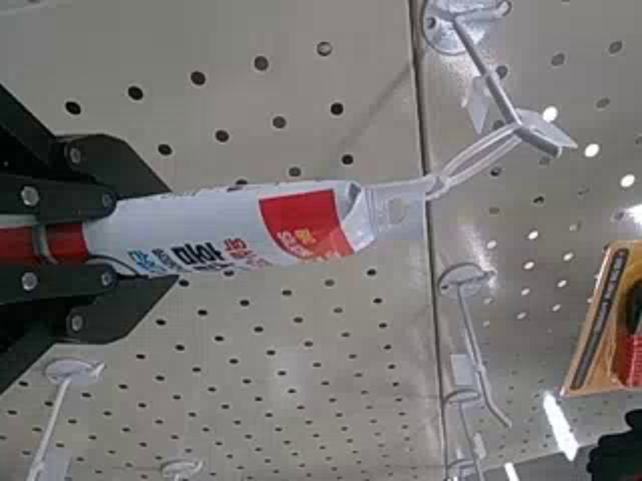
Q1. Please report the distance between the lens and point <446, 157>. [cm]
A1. 23.5 centimeters.

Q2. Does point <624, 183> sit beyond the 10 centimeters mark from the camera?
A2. Yes.

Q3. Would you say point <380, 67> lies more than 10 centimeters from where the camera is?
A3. Yes.

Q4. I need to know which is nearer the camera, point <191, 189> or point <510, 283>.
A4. Point <191, 189>.

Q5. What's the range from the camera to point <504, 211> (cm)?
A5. 26.3 centimeters.

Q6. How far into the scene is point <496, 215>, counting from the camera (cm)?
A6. 26.4 centimeters.

